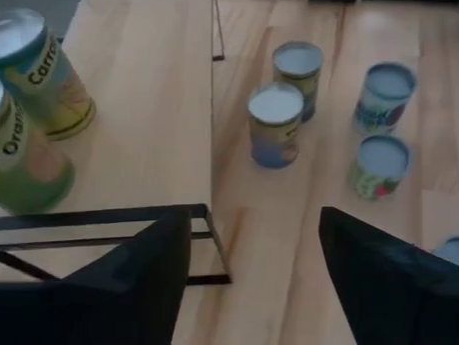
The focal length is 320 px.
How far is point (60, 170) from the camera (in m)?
0.274
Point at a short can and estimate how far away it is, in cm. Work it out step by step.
Position in the image: (296, 58)
Edge pixels: (273, 76), (318, 84)
Apparent size = sqrt((318 - 273)^2 + (84 - 76)^2) = 46 px
Physical size ≈ 6.0 cm
Depth = focal length * physical size / apparent size = 320 * 6.0 / 46 = 41.7 cm
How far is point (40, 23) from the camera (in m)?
0.266
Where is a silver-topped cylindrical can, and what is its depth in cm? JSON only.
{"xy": [13, 50], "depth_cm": 24.7}
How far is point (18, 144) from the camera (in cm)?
23.0
